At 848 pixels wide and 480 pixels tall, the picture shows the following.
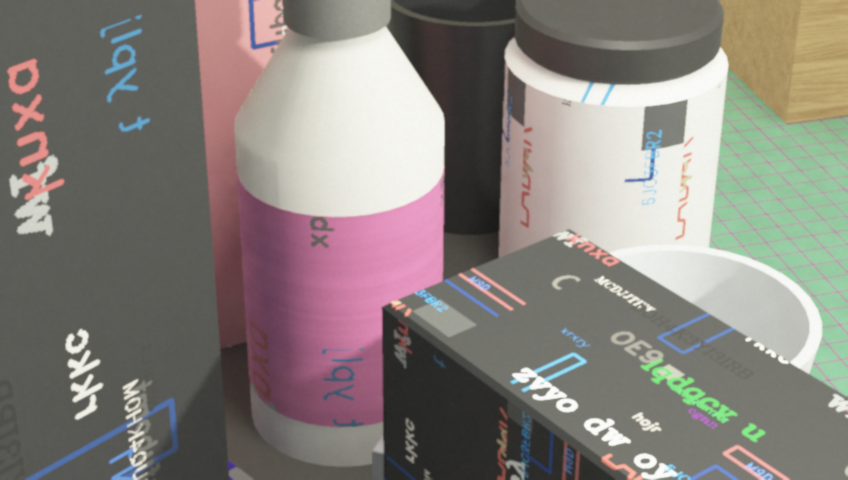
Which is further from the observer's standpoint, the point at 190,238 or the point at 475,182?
the point at 475,182

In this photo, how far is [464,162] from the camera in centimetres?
60.8

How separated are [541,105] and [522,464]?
0.319 m

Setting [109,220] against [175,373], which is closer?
[109,220]

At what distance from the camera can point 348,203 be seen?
0.462 m

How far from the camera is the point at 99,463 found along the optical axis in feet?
0.808

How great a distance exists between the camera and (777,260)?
2104mm

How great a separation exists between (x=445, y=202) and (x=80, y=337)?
0.391 meters

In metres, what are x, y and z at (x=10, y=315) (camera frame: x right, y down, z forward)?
(-0.055, 0.010, 0.223)

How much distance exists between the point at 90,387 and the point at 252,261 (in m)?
0.249

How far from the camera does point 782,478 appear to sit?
211 mm

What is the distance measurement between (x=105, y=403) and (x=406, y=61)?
246 mm

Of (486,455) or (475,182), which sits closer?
(486,455)

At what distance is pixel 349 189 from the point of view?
0.460 meters

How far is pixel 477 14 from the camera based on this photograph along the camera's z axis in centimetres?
63.7

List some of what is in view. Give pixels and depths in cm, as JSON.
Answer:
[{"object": "bottle", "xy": [333, 223], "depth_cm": 46.5}]

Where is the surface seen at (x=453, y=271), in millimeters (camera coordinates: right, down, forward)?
(11, 11, 606)

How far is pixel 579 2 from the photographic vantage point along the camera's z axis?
54.6 cm
